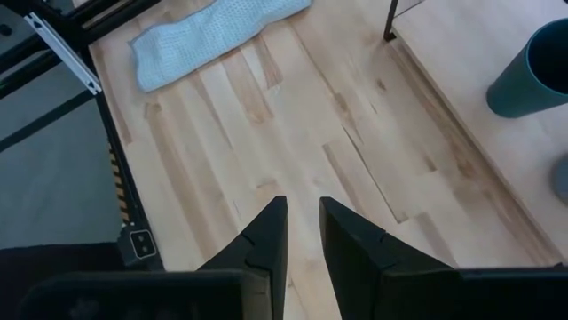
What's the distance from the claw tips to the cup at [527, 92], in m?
Roughly 0.320 metres.

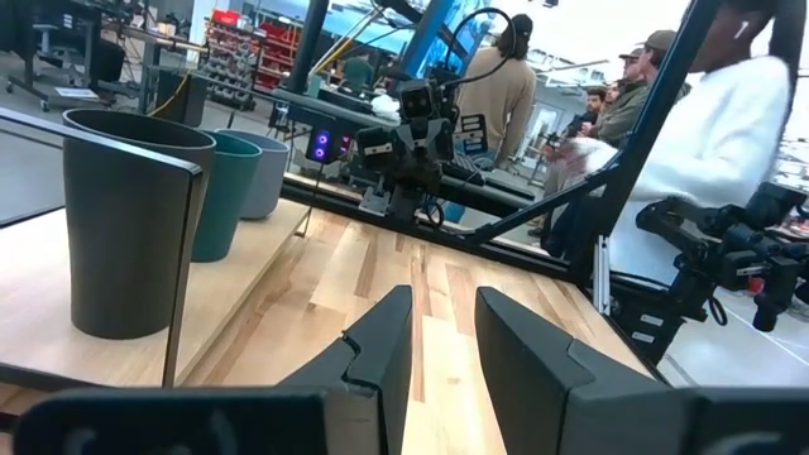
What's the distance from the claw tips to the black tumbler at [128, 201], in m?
Roughly 0.208 metres.

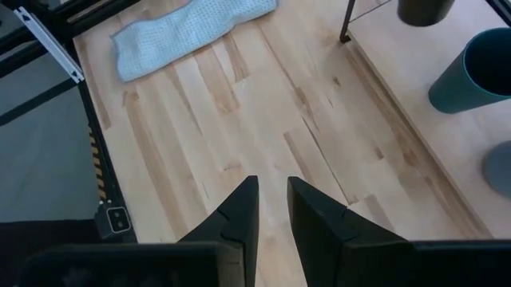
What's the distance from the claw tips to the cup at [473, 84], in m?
Roughly 0.301 metres.

